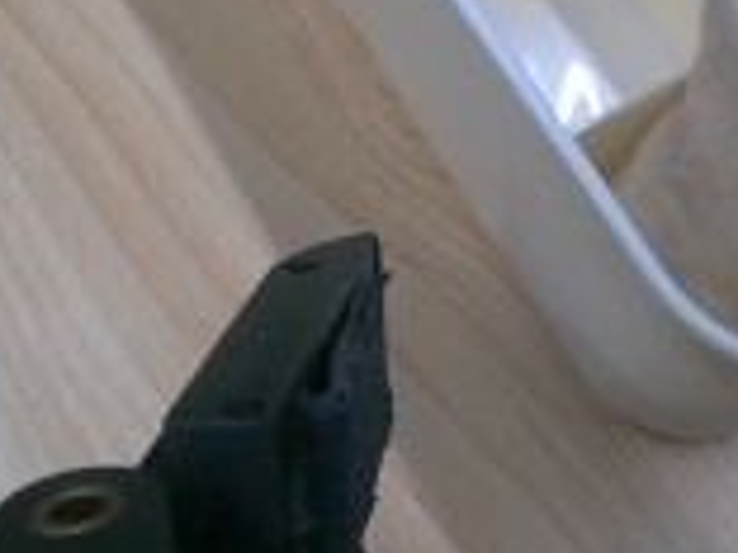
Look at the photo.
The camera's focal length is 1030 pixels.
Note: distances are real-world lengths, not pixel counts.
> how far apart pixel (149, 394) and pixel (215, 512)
That's roughly 5.5 inches.
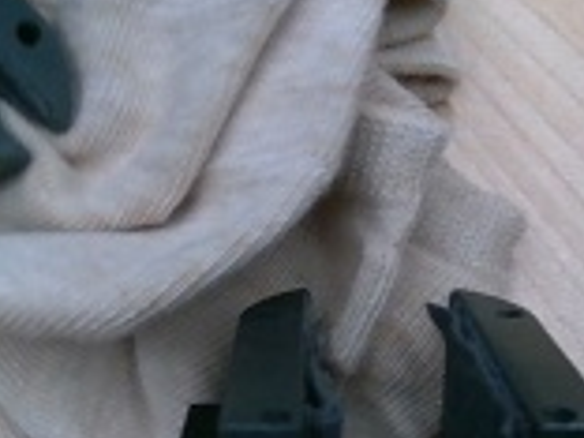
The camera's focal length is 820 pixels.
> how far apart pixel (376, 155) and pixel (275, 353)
That's roughly 1.1 inches.
